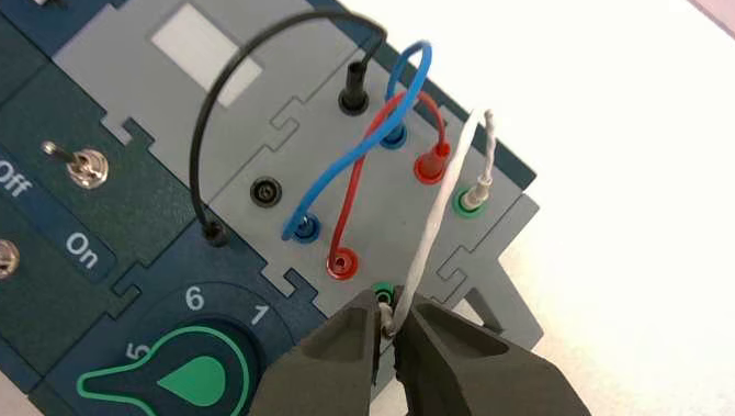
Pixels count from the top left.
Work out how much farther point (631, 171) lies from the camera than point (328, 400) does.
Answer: 23.2 cm
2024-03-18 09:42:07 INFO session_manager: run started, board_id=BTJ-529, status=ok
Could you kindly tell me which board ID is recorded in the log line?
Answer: The board ID recorded in the log line is BTJ-529.
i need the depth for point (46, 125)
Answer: 20.4 cm
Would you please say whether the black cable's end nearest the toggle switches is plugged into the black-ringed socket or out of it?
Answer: Out of the socket.
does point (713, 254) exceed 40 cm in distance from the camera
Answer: No
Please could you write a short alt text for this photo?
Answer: A gripper holds the end of a cable over a task board with coloured sockets, switches and a dial.
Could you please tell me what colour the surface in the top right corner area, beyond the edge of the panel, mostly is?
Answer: The surface beyond the panel is mostly a pale, creamy white.
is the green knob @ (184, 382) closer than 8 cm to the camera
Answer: No
